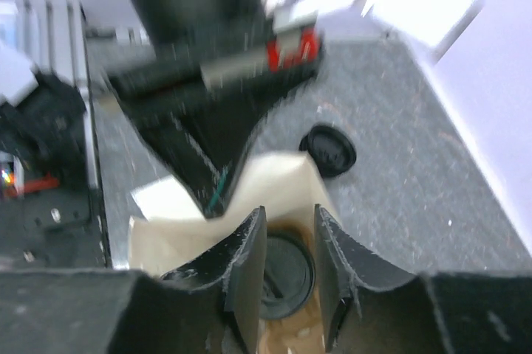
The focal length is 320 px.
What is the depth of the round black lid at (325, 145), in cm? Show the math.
Actual span ≈ 9.1 cm
Endpoints: (311, 129), (346, 170)
Span in pixels = sqrt((346 - 311)^2 + (170 - 129)^2) = 54 px
Depth = focal length * actual span / span in pixels = 320 * 9.1 / 54 = 53.9 cm
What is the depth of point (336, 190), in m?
0.550
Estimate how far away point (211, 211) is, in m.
0.200
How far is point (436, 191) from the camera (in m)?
0.617
